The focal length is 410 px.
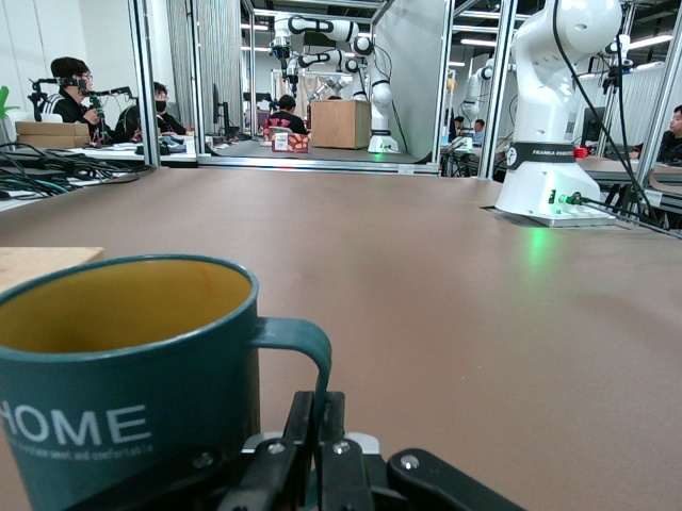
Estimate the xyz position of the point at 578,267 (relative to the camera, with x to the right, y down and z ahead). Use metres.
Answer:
(0.308, 0.010, 0.542)

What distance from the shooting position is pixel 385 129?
2604 mm

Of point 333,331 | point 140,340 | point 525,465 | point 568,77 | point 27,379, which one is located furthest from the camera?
point 568,77

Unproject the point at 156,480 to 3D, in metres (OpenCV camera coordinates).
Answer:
(-0.046, 0.054, 0.100)

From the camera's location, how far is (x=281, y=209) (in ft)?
2.714

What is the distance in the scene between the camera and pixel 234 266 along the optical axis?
5.82 inches

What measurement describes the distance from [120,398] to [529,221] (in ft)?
2.772

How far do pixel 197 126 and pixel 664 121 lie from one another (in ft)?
5.995

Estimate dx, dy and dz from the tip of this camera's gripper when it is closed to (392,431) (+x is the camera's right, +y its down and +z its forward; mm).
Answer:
(38, 35, 69)

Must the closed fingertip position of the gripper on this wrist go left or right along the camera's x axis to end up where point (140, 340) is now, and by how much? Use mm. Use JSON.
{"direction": "left", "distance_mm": 67}

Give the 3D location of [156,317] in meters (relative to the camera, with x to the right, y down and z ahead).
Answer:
(-0.072, 0.022, 0.157)

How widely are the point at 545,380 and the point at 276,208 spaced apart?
644mm

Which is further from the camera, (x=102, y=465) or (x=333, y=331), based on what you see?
(x=333, y=331)

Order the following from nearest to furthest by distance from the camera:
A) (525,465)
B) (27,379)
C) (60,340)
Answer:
(27,379), (60,340), (525,465)

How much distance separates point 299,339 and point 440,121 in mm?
2220

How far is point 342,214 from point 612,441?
0.627 m

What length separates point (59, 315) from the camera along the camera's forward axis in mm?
135

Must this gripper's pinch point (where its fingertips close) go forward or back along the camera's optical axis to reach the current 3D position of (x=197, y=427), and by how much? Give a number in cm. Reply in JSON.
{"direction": "back", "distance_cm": 5.6}

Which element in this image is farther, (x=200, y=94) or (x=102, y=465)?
(x=200, y=94)

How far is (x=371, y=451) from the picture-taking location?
0.134m

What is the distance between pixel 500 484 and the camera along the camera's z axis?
20.0cm

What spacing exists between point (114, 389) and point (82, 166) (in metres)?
1.263

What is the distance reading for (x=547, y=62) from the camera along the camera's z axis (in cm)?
74.2

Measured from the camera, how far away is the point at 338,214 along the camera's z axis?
31.75 inches

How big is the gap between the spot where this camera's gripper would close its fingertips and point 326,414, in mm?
26

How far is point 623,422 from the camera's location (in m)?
0.248

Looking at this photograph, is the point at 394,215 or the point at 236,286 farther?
the point at 394,215
